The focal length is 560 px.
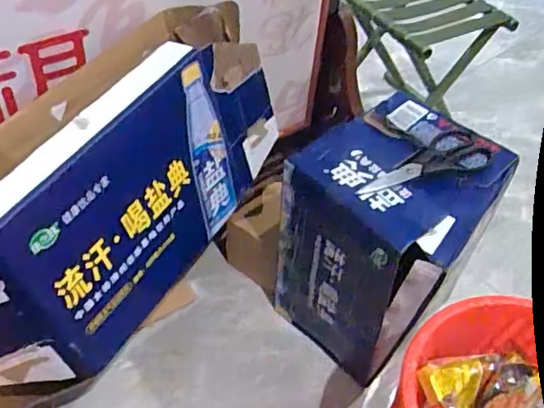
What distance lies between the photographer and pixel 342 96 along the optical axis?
3.281 feet

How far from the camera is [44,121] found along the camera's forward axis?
0.578 meters

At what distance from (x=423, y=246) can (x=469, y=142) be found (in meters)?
0.197

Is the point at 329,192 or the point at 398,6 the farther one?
the point at 398,6

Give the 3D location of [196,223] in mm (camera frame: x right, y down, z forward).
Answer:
(-101, 26, 740)

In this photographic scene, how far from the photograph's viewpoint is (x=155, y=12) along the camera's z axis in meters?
0.678

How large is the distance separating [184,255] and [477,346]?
15.23 inches

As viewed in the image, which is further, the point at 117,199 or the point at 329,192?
the point at 329,192

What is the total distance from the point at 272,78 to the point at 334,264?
31.6 cm

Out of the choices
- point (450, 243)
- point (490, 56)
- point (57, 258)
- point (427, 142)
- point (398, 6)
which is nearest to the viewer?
point (57, 258)

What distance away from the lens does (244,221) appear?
914 millimetres

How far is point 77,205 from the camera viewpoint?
56.4 centimetres

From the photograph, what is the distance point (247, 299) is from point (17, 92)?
500 mm

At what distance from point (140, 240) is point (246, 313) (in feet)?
1.088

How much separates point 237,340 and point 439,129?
0.453 m

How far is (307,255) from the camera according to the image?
77.5cm

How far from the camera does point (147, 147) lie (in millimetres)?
632

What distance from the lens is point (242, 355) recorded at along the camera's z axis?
34.87 inches

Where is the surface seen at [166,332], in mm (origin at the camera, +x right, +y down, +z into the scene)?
(-170, 206, 897)

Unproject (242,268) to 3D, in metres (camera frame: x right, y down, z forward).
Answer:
(-0.051, 0.112, 0.973)

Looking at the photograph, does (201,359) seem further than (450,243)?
Yes

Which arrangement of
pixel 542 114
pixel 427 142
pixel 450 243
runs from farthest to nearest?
pixel 542 114 > pixel 427 142 > pixel 450 243

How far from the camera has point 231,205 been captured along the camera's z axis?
0.799m
